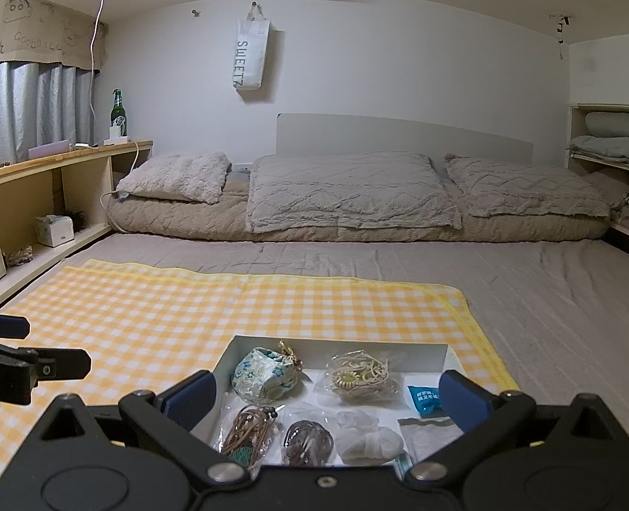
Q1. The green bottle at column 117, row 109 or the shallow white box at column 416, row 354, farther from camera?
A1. The green bottle.

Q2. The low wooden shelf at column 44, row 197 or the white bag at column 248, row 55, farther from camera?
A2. The white bag.

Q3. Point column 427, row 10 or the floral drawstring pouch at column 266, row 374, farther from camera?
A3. Point column 427, row 10.

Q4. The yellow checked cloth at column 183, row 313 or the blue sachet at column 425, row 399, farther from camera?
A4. The yellow checked cloth.

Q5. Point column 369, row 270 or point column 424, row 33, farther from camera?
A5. Point column 424, row 33.

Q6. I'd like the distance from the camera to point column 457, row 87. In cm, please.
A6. ~127.6 centimeters.

